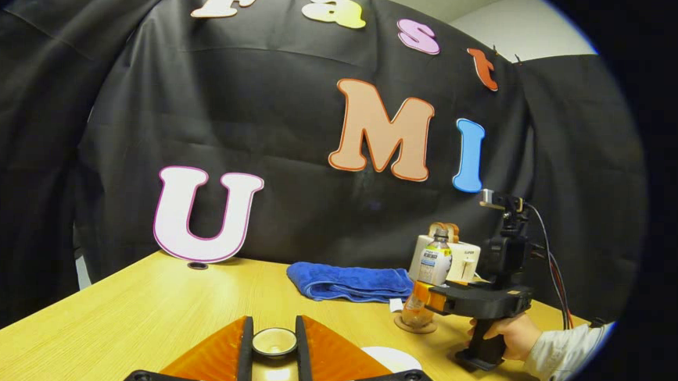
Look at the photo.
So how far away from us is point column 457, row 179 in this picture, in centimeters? ~80.4 cm
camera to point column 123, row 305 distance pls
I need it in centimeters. ~23.4 cm
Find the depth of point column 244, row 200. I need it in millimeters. ~648 mm
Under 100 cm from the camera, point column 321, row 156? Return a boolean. true
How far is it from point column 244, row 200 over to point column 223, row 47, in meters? ~0.580 m
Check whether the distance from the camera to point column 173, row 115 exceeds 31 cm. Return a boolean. true
